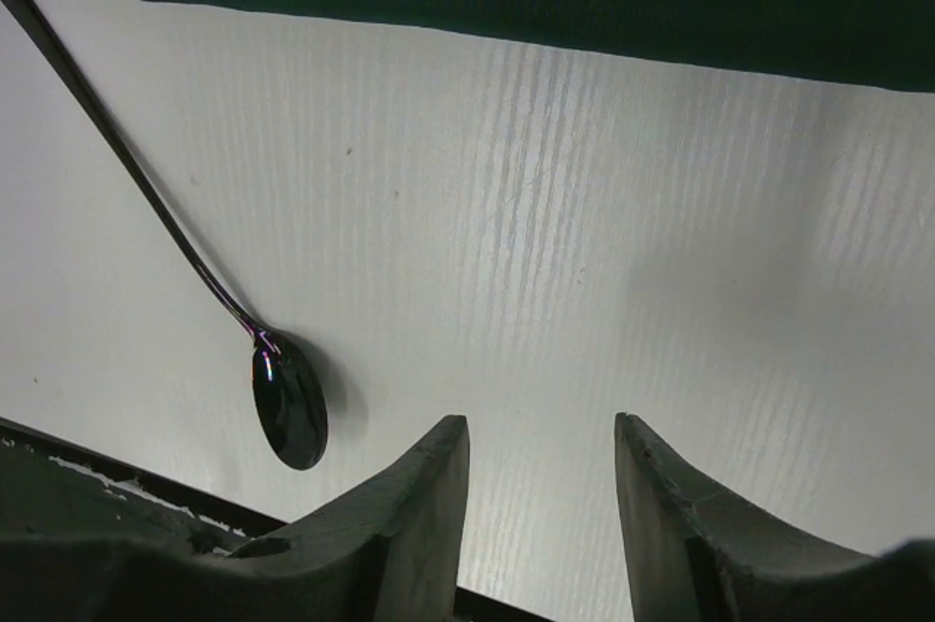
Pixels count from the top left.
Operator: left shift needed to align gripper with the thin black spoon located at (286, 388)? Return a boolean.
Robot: true
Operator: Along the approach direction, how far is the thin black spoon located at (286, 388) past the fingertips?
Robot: Roughly 2.3 inches.
